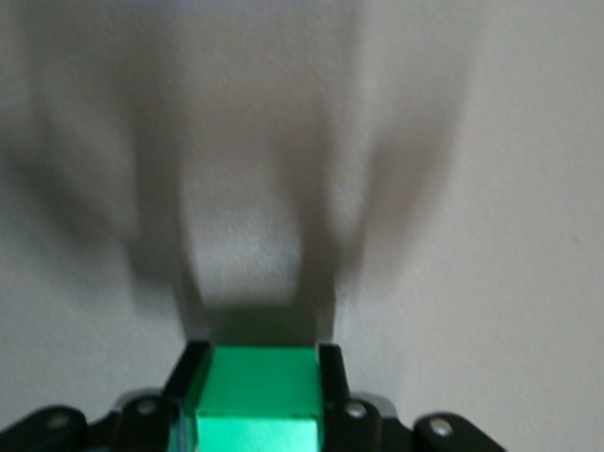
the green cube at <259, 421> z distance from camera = 125 mm
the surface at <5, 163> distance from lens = 139 mm
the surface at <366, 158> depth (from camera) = 142 mm
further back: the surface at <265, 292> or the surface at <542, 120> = the surface at <265, 292>
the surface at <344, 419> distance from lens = 115 mm
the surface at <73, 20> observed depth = 124 mm
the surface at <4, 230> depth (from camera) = 147 mm
